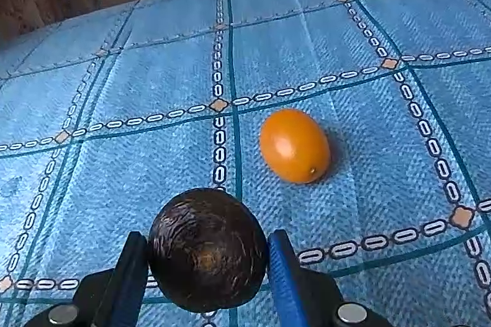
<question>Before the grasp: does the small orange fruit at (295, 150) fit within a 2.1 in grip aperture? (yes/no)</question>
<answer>yes</answer>
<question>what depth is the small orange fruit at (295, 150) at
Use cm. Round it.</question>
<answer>approximately 19 cm</answer>
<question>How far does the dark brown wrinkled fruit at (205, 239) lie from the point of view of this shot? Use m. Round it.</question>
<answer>approximately 0.11 m</answer>
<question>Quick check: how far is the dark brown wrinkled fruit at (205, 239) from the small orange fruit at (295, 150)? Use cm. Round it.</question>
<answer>approximately 9 cm</answer>
